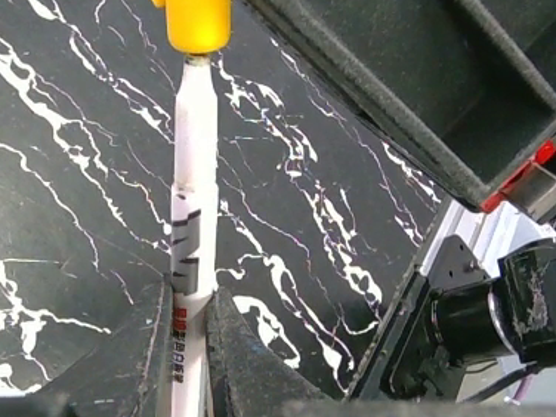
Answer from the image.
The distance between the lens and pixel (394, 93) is 11.6cm.
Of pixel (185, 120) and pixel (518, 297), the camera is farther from pixel (518, 297).
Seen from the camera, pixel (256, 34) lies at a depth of 49.7cm.
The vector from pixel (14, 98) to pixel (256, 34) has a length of 23.4cm.
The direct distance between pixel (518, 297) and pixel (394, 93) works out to 36.3cm.
